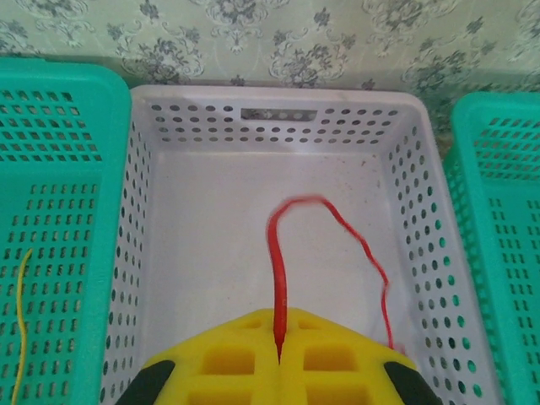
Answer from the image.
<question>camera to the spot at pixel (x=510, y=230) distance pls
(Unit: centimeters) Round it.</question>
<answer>34 cm</answer>
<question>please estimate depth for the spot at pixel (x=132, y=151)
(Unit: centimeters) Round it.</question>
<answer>26 cm</answer>
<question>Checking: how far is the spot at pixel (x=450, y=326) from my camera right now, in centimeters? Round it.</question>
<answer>25 cm</answer>
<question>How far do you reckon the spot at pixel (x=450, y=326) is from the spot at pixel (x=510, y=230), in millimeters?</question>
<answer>159 mm</answer>
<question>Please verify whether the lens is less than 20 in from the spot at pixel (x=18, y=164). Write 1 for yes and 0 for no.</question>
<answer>1</answer>
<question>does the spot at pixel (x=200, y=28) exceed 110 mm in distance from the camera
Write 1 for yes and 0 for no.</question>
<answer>1</answer>
